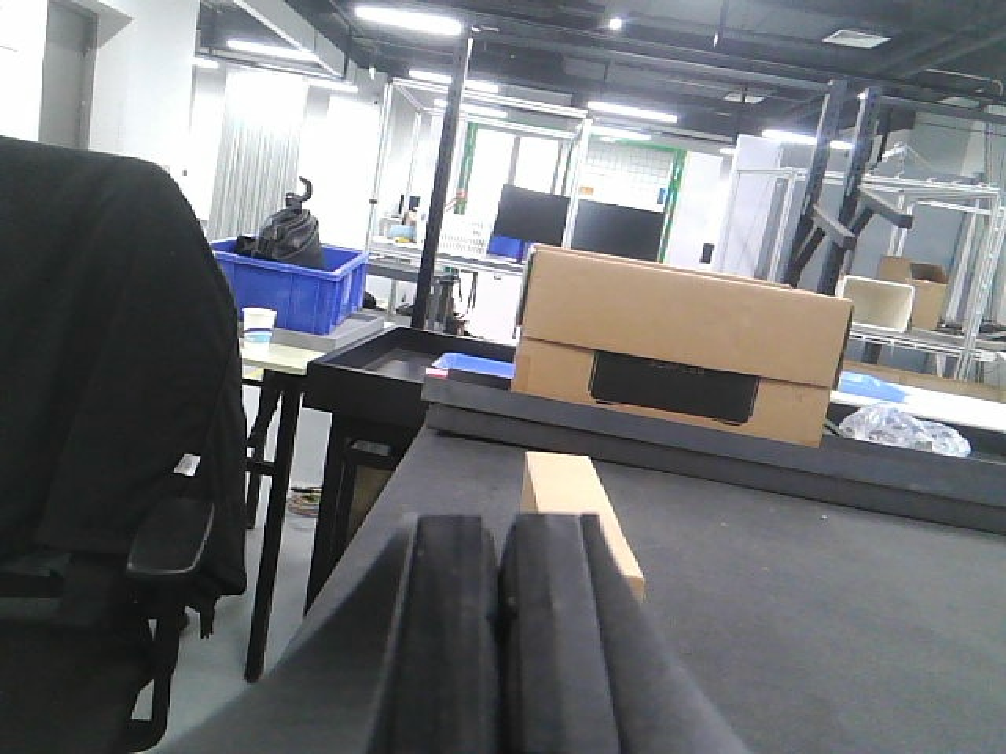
the package near (x=720, y=352) real-world length: 47 cm
